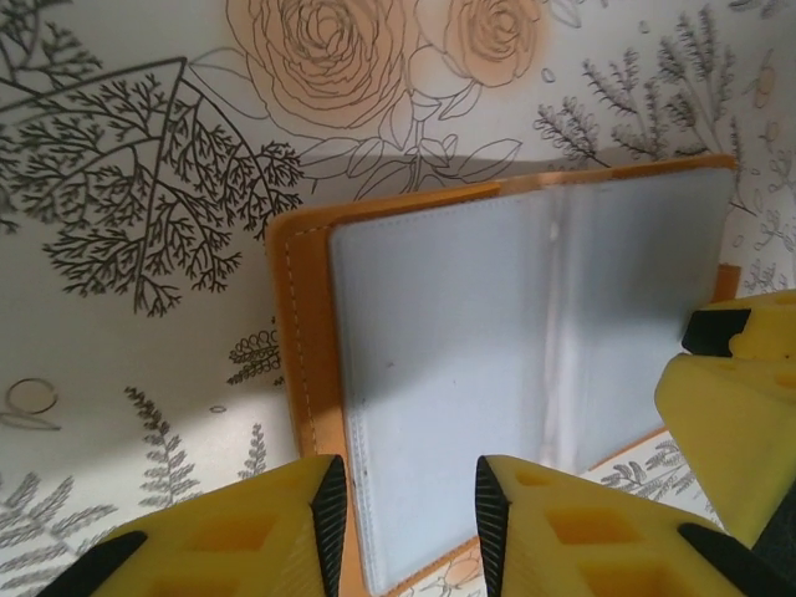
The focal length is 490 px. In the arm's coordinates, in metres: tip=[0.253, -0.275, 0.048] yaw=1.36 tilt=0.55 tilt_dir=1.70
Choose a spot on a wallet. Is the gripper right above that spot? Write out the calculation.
Wallet: at (465, 322)
Going straight down, the gripper lands at: (369, 432)
Gap right in the image ~ 0.027 m
Gap up in the image ~ 0.021 m
Image right, in the arm's axes = (cos(yaw), sin(yaw)) = (cos(1.36), sin(1.36)) = (0.209, 0.978)
Image up, in the arm's axes = (-sin(yaw), cos(yaw)) = (-0.978, 0.209)
Move = gap right * image right + gap up * image up = 0.027 * (0.209, 0.978) + 0.021 * (-0.978, 0.209) = (-0.015, 0.031) m
Target = tip + move = (0.253, -0.275) + (-0.015, 0.031) = (0.238, -0.244) m
Distance to move = sqrt((-0.015)**2 + 0.031**2) = 0.034 m
Lined up (within 0.02 m)? 0.034 >= 0.02, so no
